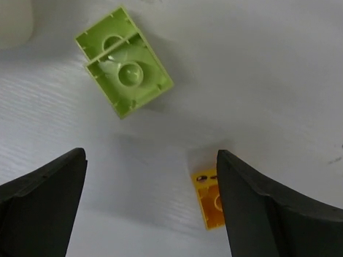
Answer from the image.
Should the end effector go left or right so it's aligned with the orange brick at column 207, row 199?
right
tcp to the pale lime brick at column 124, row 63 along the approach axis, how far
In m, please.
0.028
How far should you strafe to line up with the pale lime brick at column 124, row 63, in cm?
left: 1.2
